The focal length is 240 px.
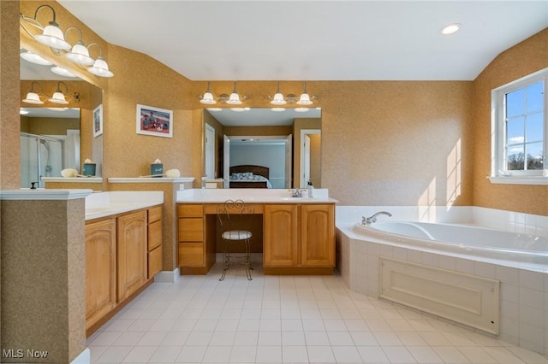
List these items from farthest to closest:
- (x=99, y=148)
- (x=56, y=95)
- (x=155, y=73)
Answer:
(x=155, y=73) > (x=99, y=148) > (x=56, y=95)

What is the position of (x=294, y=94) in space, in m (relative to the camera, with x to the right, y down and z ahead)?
(0.28, -1.16, 3.20)

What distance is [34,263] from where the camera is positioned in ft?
4.27

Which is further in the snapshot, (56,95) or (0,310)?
(56,95)

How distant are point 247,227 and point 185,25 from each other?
235 centimetres

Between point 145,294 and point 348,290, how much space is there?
6.48 feet

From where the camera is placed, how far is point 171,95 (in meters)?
3.01

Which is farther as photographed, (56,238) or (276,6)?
(276,6)

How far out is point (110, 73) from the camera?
2135mm

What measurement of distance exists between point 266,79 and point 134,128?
5.57 feet

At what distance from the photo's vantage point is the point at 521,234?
2363mm

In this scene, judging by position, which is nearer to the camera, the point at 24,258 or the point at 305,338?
the point at 24,258

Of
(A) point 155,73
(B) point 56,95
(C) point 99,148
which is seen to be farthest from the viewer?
(A) point 155,73

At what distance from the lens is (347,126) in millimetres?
3205

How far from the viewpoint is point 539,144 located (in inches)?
96.5

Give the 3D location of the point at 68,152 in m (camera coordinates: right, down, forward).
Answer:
(-1.74, -0.25, 2.04)

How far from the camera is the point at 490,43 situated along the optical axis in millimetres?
2514

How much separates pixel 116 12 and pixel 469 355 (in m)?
3.67

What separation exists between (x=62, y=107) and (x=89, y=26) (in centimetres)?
89

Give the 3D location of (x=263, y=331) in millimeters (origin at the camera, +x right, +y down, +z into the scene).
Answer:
(-78, 1083, 1758)

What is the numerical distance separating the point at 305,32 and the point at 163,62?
1.69 meters

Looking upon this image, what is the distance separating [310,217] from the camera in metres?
2.70

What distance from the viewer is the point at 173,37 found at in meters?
2.41
